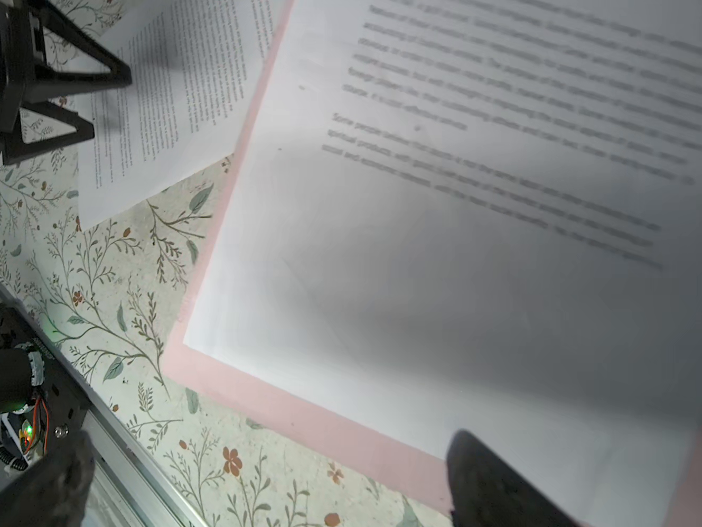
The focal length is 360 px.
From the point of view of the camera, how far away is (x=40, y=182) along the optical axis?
1.214 ft

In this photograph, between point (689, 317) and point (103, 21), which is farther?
point (103, 21)

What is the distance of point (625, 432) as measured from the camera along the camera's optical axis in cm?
19.2

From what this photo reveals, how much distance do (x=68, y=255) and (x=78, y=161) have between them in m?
0.102

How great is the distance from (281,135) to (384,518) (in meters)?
0.215

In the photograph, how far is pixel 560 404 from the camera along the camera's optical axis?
199 mm

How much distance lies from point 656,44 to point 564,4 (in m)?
0.042

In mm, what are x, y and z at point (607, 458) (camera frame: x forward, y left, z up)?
(193, -111, -82)

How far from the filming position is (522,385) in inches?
8.03

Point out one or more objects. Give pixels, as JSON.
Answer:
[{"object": "folder", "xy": [277, 406]}]

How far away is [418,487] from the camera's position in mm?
207

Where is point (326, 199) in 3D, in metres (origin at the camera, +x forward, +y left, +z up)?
(0.190, 0.015, 0.032)

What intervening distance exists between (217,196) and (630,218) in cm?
25.4

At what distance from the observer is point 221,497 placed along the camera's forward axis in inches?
10.11

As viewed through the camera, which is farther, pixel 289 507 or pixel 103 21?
pixel 103 21

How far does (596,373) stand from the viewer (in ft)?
0.644

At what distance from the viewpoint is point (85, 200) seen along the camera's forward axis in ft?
1.108

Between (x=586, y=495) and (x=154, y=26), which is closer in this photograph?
(x=586, y=495)
